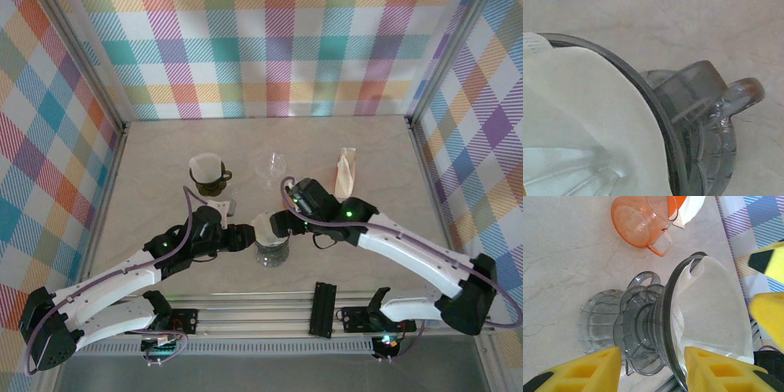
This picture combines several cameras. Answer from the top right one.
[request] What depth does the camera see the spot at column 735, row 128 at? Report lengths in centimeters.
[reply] about 27.4 cm
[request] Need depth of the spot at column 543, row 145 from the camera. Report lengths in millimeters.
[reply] about 153 mm
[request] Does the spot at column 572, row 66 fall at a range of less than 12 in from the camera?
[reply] yes
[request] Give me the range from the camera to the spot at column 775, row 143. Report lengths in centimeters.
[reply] about 26.6 cm
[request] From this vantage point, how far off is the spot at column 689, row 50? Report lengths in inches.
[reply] about 11.3 in
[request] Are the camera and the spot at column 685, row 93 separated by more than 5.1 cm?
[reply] yes
